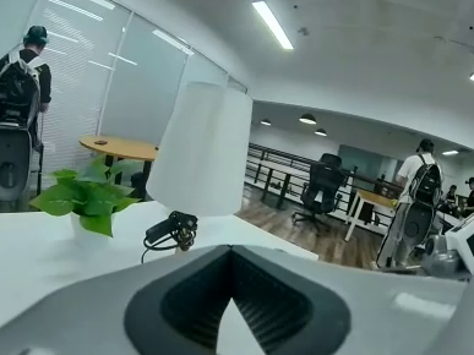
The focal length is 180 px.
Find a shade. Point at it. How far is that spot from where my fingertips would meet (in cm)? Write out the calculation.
Where the fingertips would meet: pixel (239, 237), depth ≈ 11.0 cm
Shade: pixel (196, 176), depth ≈ 22.3 cm
Forward = object depth - fingertip depth = 22.3 - 11.0 = 11.3 cm
Right of the fingertips ≈ -4.5 cm
Down from the fingertips ≈ -2.3 cm
Distance = sqrt(forward^2 + right^2 + down^2) = sqrt(11.3^2 + (-4.5)^2 + (-2.3)^2) = 12.4 cm
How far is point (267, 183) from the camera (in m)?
3.31
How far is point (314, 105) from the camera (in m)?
3.29
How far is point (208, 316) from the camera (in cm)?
7.7
